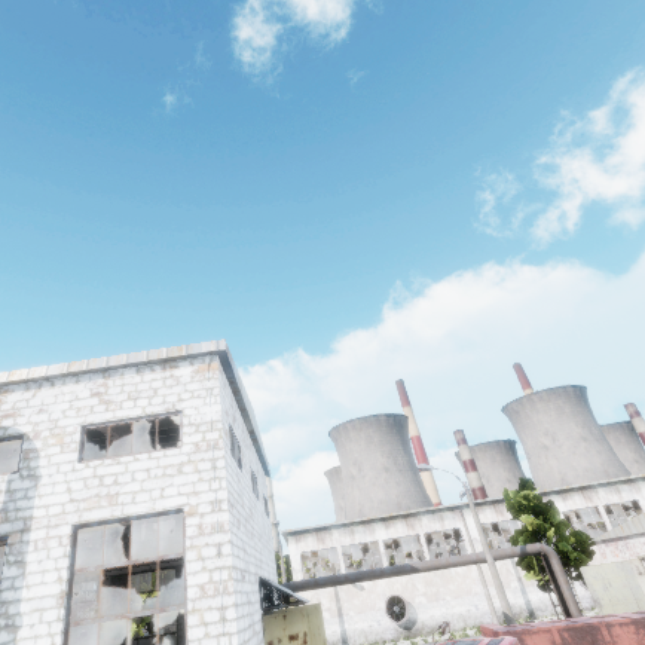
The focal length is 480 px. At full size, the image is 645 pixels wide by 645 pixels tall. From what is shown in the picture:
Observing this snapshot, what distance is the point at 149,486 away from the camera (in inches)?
494

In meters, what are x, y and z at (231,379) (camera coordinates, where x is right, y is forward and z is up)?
(-3.26, 16.24, -1.93)

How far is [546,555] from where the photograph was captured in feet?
107

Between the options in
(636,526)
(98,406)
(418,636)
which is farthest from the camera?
(418,636)

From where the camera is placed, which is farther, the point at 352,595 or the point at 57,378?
the point at 352,595

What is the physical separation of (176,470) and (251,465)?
900 cm

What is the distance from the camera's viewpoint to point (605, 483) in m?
53.7

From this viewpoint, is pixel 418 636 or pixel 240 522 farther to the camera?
pixel 418 636

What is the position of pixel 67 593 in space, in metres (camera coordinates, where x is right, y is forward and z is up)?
(-6.21, 11.52, -6.48)

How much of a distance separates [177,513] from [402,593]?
42.5 meters

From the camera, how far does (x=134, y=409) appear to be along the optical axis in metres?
13.5

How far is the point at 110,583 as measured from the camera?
1063 inches

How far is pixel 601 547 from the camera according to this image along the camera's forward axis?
3067cm

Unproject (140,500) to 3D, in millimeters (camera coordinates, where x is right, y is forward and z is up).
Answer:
(-4824, 12403, -4579)

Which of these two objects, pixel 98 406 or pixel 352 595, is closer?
pixel 98 406

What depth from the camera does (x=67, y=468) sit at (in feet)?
41.5

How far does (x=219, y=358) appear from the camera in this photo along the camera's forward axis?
48.1 feet

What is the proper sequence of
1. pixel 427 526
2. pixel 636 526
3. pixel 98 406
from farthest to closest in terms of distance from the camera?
1. pixel 427 526
2. pixel 636 526
3. pixel 98 406

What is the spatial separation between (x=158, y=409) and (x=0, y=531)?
4773mm

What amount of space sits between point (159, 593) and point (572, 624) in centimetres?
4728

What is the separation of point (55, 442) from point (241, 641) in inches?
273

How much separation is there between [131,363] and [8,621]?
654 cm

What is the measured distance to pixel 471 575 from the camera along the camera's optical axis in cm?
4930
